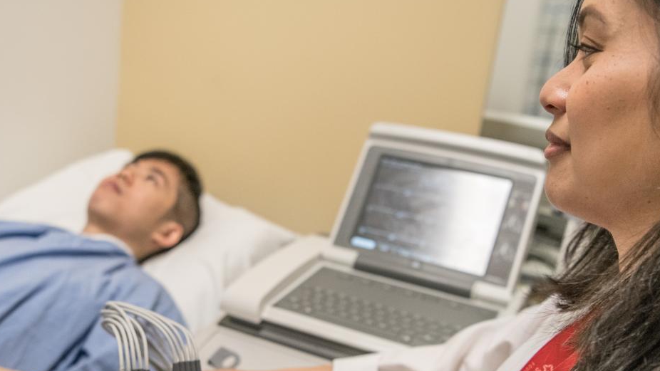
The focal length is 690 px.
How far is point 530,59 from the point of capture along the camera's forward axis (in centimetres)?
190

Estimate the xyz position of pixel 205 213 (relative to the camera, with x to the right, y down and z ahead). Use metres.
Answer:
(-0.34, 0.08, 1.89)

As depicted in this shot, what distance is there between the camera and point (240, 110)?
1.96 meters

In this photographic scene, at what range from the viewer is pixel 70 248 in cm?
142

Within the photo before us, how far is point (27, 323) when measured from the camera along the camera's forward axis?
3.93 ft

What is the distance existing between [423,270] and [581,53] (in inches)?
30.6

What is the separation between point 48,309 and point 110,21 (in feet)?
3.48

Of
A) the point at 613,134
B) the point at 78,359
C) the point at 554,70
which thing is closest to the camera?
the point at 613,134

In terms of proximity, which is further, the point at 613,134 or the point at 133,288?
the point at 133,288

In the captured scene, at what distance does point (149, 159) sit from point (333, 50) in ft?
1.84

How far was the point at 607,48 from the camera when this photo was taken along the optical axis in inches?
27.0

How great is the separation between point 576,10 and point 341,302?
70 centimetres

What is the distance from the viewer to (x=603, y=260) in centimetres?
87

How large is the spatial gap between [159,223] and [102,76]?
0.60 metres

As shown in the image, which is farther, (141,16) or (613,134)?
(141,16)

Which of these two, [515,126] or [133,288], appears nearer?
[133,288]

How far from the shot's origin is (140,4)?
2020 mm

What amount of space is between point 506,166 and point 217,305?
28.4 inches

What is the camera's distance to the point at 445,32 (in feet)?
5.65

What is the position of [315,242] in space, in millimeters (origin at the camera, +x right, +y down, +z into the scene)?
(-35, 132, 1595)

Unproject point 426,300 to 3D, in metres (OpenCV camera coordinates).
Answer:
(0.19, 0.23, 1.38)

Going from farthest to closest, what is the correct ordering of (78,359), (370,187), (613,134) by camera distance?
1. (370,187)
2. (78,359)
3. (613,134)

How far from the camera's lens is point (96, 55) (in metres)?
1.99
